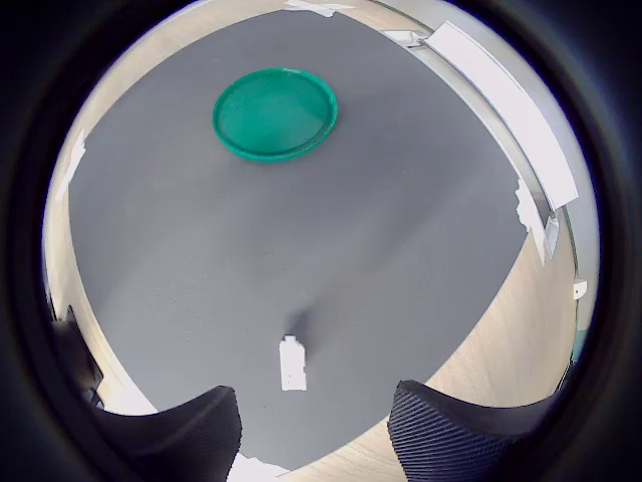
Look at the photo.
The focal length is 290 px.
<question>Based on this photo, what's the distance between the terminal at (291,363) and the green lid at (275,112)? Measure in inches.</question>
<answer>roughly 6.1 in</answer>
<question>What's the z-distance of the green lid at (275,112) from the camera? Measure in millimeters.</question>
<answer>roughly 168 mm</answer>
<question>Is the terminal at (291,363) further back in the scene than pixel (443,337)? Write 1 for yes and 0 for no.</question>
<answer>0</answer>
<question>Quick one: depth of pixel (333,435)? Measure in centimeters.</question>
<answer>roughly 14.8 cm</answer>
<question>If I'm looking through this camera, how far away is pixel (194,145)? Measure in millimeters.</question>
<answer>roughly 158 mm</answer>
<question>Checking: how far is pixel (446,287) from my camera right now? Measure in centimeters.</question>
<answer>roughly 17.5 cm</answer>
